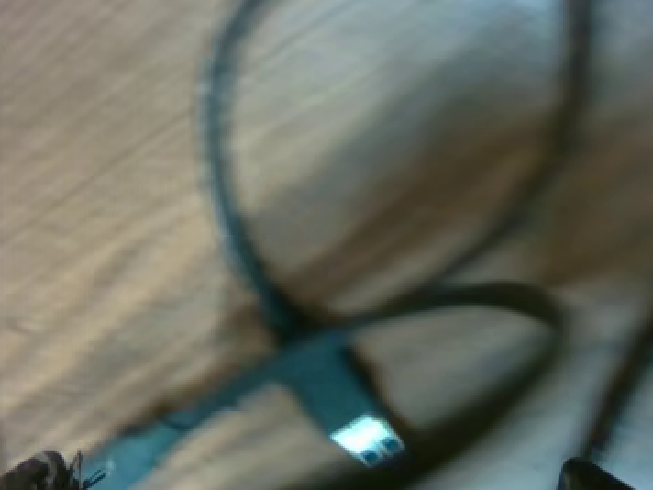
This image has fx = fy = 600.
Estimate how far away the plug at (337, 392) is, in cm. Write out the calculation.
Real span: about 3.4 cm
Endpoints: (306, 349), (386, 461)
Apparent span = sqrt((386 - 306)^2 + (461 - 349)^2) = 138 px
Distance = focal length * real span / apparent span = 600 * 3.4 / 138 = 14.8 cm
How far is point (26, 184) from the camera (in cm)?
15.5
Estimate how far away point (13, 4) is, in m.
0.14
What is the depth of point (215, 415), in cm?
15.8
